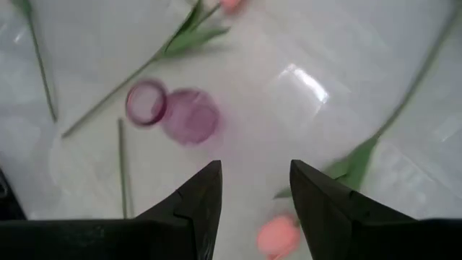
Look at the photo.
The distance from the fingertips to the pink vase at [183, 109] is 12.1 cm.
